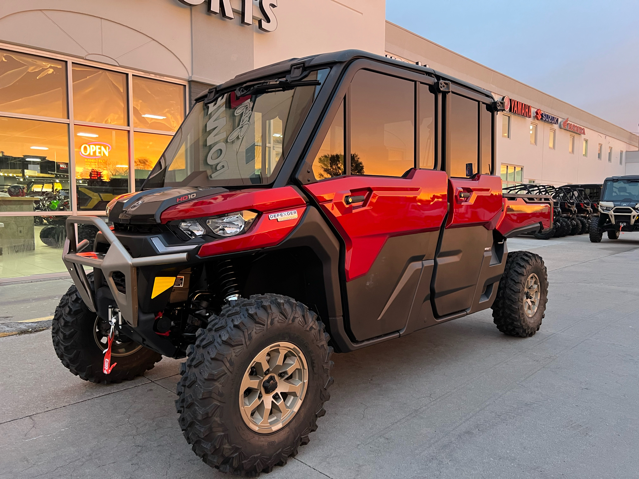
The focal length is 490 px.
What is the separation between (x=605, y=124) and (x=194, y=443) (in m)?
48.5

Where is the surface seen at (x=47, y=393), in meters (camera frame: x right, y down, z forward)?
(-2.08, 1.17, 3.73)

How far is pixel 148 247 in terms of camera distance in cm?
262

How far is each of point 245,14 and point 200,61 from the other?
149 cm

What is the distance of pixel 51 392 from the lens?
12.3ft

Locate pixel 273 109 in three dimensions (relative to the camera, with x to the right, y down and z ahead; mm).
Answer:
(-303, -849, 3195)

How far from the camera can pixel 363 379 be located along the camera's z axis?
13.2 ft

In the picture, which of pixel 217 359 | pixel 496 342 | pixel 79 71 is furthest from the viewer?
pixel 79 71

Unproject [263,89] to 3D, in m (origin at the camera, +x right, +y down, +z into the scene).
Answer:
(-0.36, -0.97, 3.17)

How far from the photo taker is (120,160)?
31.9 feet

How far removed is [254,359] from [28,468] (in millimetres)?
1410

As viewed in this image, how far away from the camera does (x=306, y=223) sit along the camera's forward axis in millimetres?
2877

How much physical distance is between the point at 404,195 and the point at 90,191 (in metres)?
7.72

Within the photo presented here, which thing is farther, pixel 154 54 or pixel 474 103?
pixel 154 54

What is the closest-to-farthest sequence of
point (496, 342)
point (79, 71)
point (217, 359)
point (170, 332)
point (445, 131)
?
point (217, 359), point (170, 332), point (445, 131), point (496, 342), point (79, 71)

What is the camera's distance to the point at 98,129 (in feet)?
30.6

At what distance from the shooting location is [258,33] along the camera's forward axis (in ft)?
36.7

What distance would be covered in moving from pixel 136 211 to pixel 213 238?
52 cm

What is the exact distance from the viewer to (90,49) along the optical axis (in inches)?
347

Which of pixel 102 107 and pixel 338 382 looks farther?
pixel 102 107

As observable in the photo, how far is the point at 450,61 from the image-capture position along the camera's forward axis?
76.0 ft

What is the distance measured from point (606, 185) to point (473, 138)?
15159 millimetres

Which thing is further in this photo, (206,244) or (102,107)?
(102,107)
